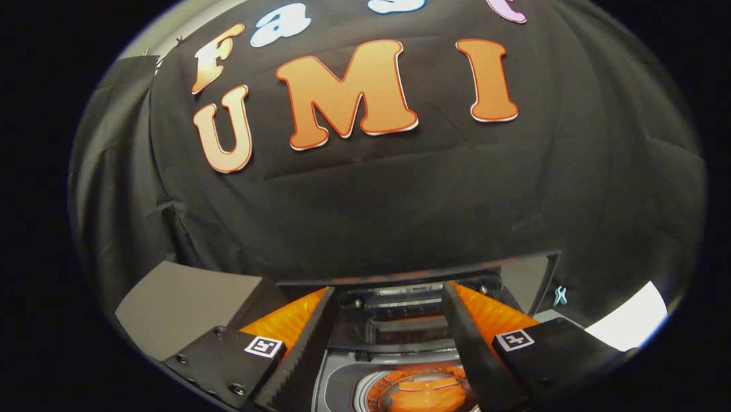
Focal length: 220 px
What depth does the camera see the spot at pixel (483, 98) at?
48.4 centimeters
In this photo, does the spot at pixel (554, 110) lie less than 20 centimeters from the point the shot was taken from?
no
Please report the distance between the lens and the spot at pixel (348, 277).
78.7 centimeters
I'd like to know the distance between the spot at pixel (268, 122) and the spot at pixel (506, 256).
100.1 centimeters
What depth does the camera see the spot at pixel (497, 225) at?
63.8 centimeters
